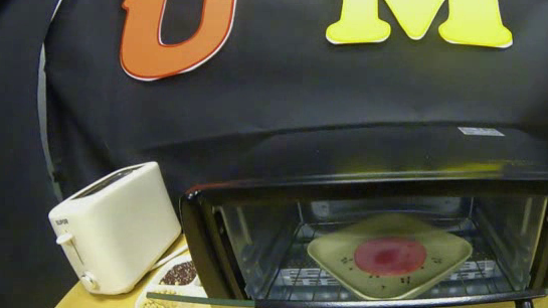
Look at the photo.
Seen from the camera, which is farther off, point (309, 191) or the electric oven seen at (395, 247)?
The electric oven seen at (395, 247)
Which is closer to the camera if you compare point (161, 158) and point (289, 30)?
Point (289, 30)
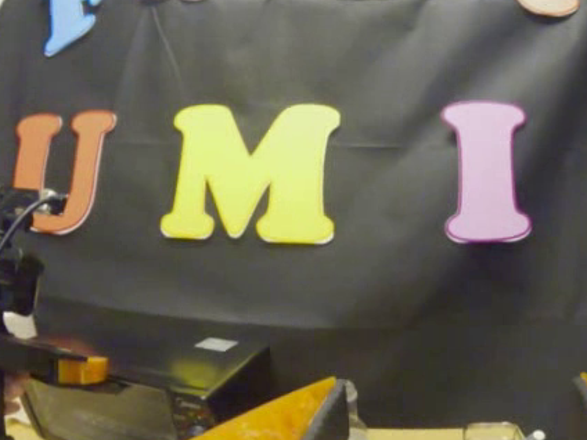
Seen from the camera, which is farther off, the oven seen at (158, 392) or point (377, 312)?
Point (377, 312)
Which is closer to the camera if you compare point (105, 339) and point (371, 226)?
Point (105, 339)
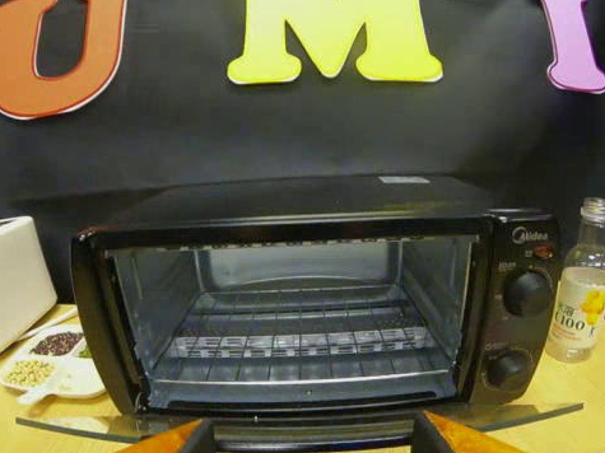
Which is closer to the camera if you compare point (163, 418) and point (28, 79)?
Point (163, 418)
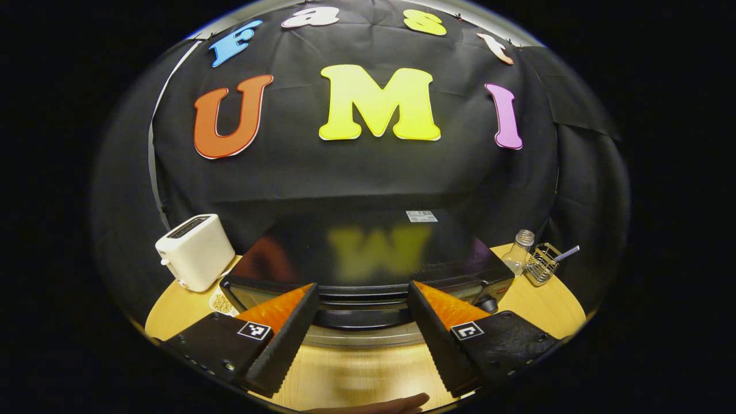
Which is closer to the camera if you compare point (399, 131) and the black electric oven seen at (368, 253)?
The black electric oven seen at (368, 253)
